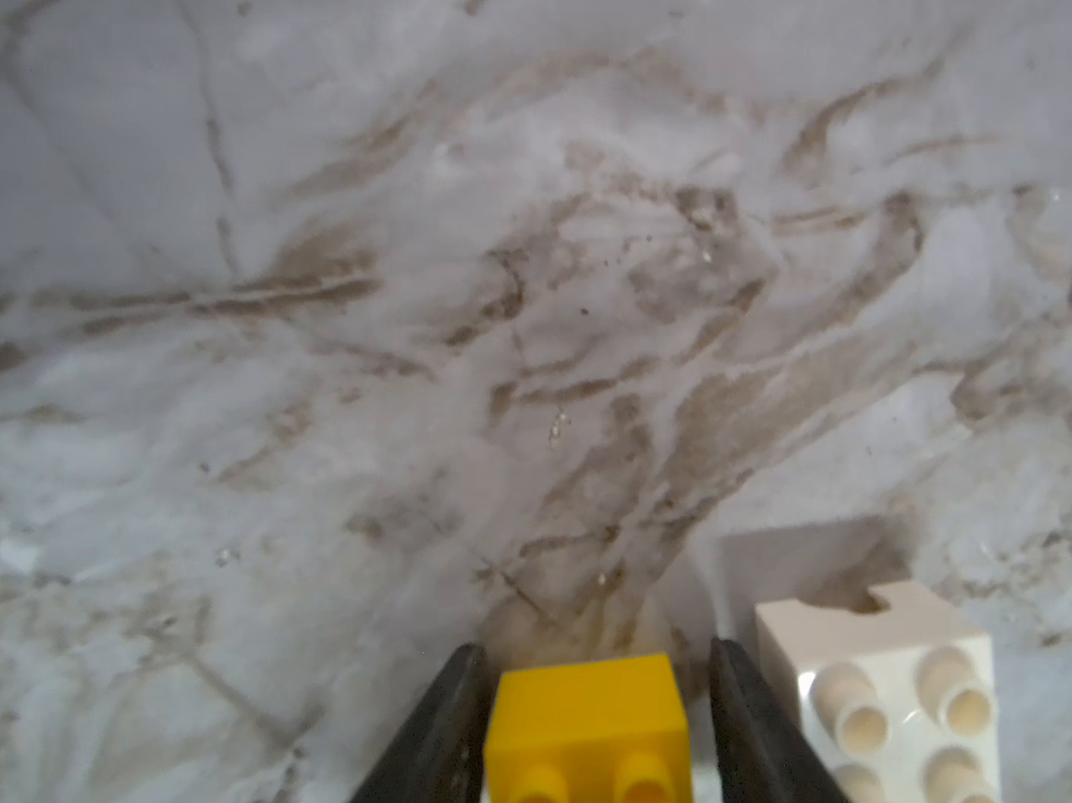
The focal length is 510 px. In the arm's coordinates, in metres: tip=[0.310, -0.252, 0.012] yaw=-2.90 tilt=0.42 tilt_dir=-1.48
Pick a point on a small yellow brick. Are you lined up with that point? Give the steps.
Small yellow brick: pixel (587, 710)
Going straight down, the gripper lands at: (600, 668)
Offset right in the picture ≈ -0.003 m
Offset up in the picture ≈ 0.000 m
Picture right, in the arm's axes = (cos(yaw), sin(yaw)) = (cos(-2.90), sin(-2.90)) = (-0.971, -0.239)
Picture up, in the arm's axes = (-sin(yaw), cos(yaw)) = (0.239, -0.971)
Move = offset right · picture right + offset up · picture up = -0.003 · (-0.971, -0.239) + 0.000 · (0.239, -0.971) = (0.003, 0.001) m
New position = tip + move = (0.310, -0.252) + (0.003, 0.001) = (0.313, -0.251) m
Length of the move = √(0.003² + 0.001²) = 0.003 m
Lined up (within 0.02 m)? 0.003 < 0.02, so yes
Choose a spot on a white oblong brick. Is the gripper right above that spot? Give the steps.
White oblong brick: pixel (899, 679)
Going straight down, the gripper lands at: (600, 668)
Offset right in the picture ≈ 0.048 m
Offset up in the picture ≈ 0.004 m
Picture right, in the arm's axes = (cos(yaw), sin(yaw)) = (cos(-2.90), sin(-2.90)) = (-0.971, -0.239)
Picture up, in the arm's axes = (-sin(yaw), cos(yaw)) = (0.239, -0.971)
Move = offset right · picture right + offset up · picture up = 0.048 · (-0.971, -0.239) + 0.004 · (0.239, -0.971) = (-0.046, -0.015) m
New position = tip + move = (0.310, -0.252) + (-0.046, -0.015) = (0.264, -0.267) m
Length of the move = √((-0.046)² + (-0.015)²) = 0.048 m
Lined up (within 0.02 m)? 0.048 ≥ 0.02, so no
